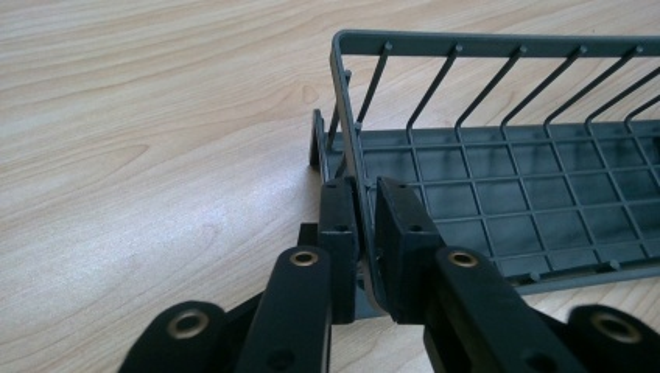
- nearer item, point 257,215 vs point 351,145: point 351,145
- the basket located at 505,177 depth: 0.21 metres
- viewer distance to point 459,199: 0.20 metres
